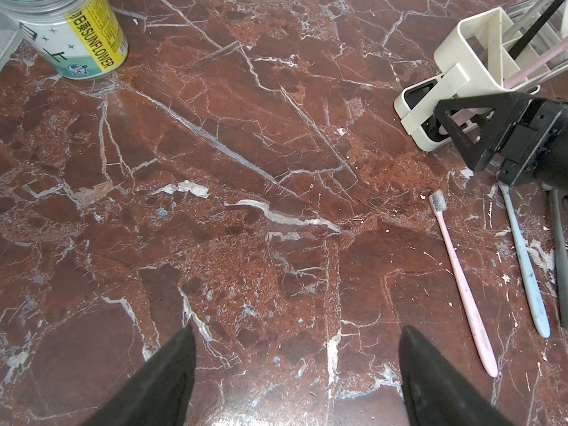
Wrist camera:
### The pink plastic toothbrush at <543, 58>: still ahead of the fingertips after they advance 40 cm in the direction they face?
No.

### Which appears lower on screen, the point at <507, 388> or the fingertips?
The point at <507, 388>.

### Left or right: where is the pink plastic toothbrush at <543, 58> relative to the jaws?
right

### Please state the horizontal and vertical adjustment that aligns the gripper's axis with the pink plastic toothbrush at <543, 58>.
Right: 22.1 cm and up: 8.2 cm.

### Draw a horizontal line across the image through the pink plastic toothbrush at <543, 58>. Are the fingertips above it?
No.

